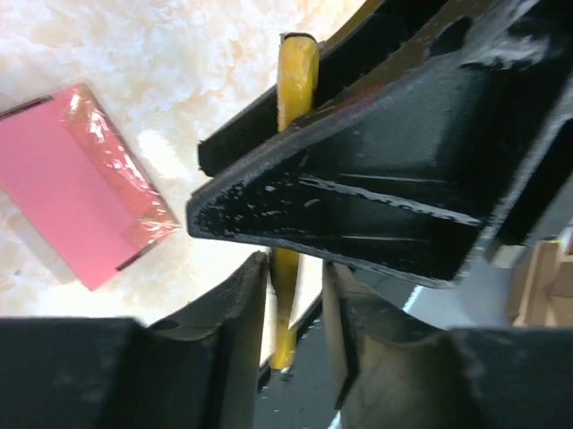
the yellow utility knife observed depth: 9 centimeters
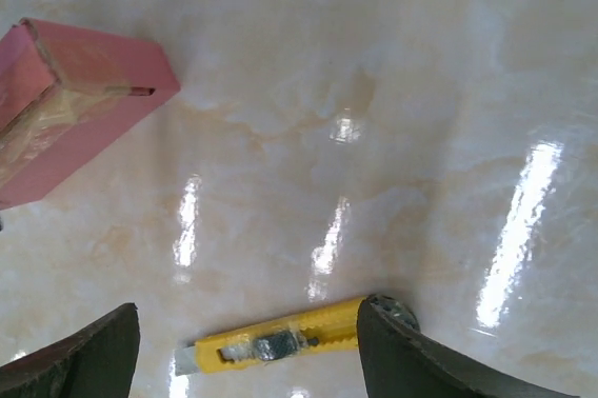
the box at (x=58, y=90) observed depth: 14 centimeters
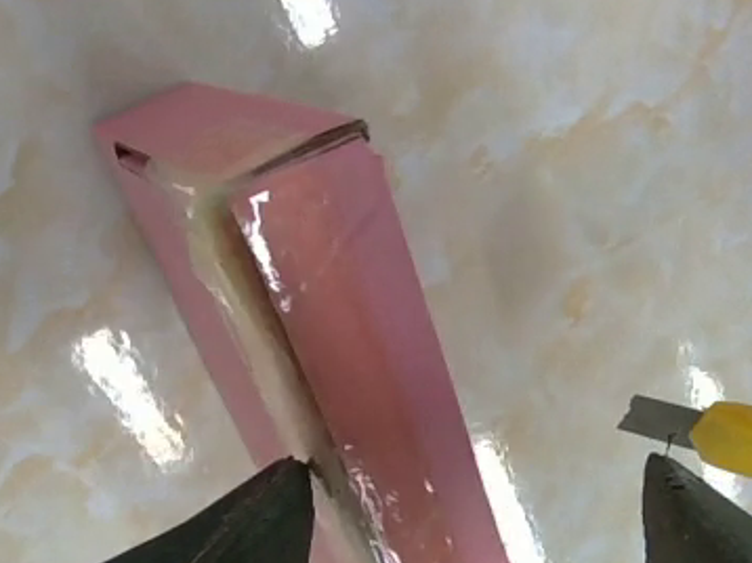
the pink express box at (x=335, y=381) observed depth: 12 centimeters
